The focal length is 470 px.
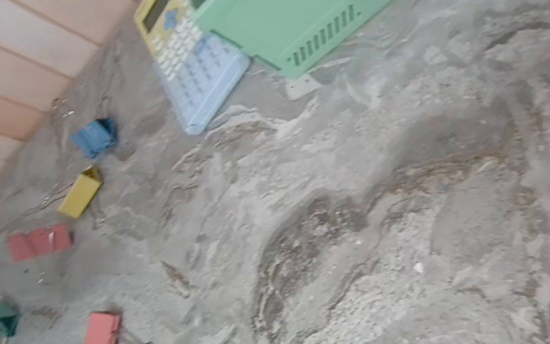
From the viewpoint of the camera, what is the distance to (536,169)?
0.734 feet

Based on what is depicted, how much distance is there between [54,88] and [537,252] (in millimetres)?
639

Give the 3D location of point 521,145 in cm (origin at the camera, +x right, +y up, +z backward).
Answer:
(13.3, 1.4, -23.2)

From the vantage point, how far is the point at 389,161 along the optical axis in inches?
11.52

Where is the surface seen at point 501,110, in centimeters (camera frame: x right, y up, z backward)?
(12.7, 3.3, -24.5)

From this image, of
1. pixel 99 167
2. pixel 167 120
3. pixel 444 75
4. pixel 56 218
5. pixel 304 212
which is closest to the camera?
pixel 444 75

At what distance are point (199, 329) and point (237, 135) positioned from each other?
0.149 metres

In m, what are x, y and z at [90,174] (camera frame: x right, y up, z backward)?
(-0.180, -0.006, -0.543)

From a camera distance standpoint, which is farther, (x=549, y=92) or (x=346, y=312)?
(x=346, y=312)

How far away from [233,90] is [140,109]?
0.138 metres

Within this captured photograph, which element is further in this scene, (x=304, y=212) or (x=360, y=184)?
(x=304, y=212)

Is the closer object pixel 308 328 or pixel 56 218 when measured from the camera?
pixel 308 328

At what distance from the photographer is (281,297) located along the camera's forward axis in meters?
0.336

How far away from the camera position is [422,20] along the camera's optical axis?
0.968 feet

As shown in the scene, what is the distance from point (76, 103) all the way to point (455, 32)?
0.480 m

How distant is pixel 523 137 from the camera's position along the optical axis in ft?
0.762

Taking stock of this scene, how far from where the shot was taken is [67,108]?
638 millimetres

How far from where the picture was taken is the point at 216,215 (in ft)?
1.326

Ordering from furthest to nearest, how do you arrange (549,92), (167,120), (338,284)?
1. (167,120)
2. (338,284)
3. (549,92)

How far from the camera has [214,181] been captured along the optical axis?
41.4 cm

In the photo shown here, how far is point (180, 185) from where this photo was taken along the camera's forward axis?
44.7 cm

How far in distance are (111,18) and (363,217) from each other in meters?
0.443

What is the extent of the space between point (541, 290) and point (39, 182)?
60.5 cm
